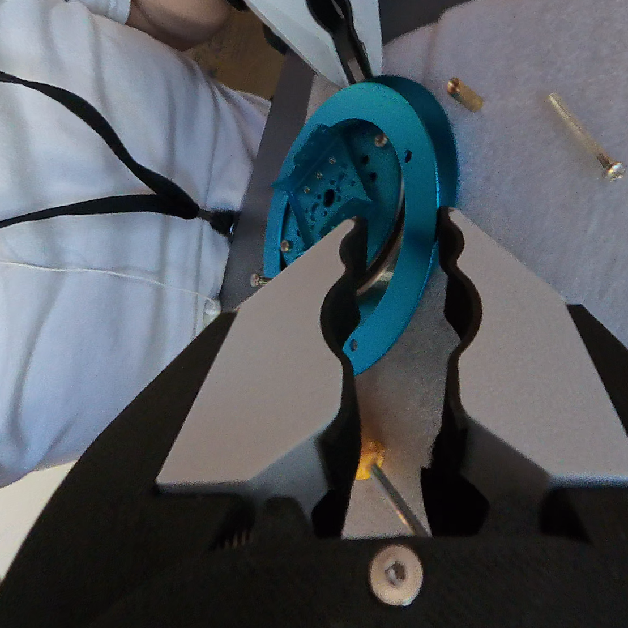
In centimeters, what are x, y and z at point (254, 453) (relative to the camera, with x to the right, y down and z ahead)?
(-0.8, 2.0, 7.3)

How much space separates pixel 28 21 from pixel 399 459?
1.174 ft

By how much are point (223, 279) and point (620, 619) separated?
0.359 meters

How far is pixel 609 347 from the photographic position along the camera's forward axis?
0.077 m

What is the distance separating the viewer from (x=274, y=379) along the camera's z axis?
84mm

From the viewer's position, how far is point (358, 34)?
0.622 ft

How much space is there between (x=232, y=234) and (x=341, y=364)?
31.3 cm

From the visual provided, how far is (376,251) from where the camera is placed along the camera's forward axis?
0.562 feet

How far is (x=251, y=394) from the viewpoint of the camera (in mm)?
82

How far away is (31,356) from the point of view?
331 millimetres

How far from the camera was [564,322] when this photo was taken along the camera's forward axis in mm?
84

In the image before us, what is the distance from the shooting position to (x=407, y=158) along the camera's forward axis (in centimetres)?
15.6

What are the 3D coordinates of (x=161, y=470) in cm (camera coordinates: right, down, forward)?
(-2.0, 2.1, 7.4)

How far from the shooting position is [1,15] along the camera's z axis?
1.030ft

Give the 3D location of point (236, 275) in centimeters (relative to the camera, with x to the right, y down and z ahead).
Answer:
(-5.5, -3.2, 36.3)
